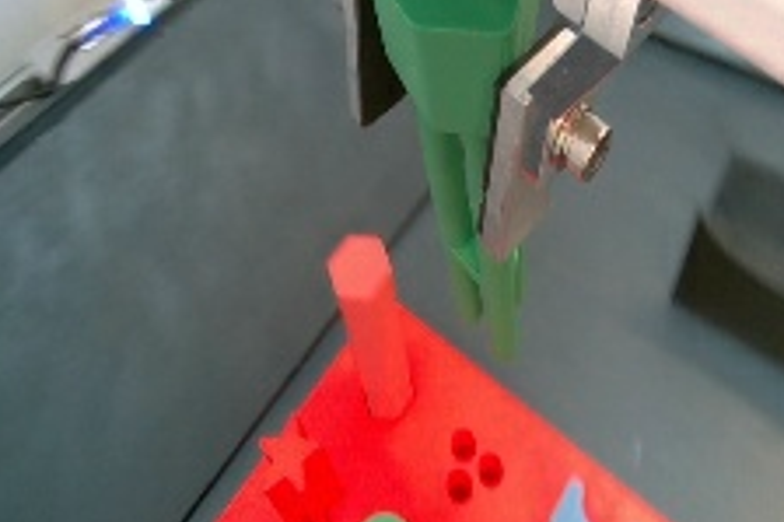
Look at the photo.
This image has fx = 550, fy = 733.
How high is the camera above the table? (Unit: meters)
0.368 m.
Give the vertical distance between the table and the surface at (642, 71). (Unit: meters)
0.000 m.
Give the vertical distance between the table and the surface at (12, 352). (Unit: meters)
0.108 m.
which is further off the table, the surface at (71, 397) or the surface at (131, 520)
The surface at (71, 397).
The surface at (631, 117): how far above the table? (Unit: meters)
0.000 m.
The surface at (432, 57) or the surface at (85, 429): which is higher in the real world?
The surface at (432, 57).
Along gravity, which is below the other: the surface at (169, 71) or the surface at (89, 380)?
The surface at (89, 380).
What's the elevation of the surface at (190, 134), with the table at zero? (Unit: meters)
0.119 m.
